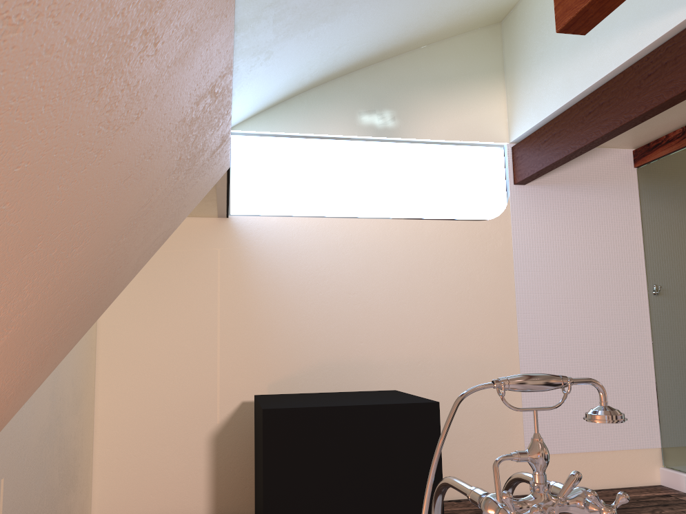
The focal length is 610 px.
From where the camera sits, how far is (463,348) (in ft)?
13.9

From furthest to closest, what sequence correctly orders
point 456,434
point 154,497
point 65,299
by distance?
point 456,434 → point 154,497 → point 65,299

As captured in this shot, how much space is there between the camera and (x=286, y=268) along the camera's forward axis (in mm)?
4091

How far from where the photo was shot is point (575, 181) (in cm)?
462

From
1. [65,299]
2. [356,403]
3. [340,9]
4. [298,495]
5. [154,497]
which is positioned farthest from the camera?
[154,497]

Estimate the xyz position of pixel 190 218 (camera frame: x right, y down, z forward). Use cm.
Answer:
(-100, -25, 403)

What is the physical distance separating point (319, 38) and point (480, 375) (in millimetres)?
2453

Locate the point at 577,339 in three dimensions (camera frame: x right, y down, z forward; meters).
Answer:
(1.70, 0.60, 4.41)

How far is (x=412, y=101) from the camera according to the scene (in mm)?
4504

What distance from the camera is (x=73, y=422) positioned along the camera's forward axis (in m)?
3.22

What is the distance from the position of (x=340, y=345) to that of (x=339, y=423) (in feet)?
3.90

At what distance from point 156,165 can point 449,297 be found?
341cm

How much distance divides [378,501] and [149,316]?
188cm

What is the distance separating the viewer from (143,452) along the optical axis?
148 inches

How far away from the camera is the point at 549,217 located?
178 inches

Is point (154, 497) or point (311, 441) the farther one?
point (154, 497)

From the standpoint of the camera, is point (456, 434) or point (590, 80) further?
point (456, 434)

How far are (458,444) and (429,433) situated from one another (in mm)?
1287

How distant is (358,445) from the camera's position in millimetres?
2914

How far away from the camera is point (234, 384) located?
391 cm

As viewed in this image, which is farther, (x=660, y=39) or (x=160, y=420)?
(x=160, y=420)

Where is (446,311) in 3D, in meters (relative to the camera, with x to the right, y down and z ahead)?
(0.72, 0.38, 4.25)

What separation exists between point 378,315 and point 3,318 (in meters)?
3.33
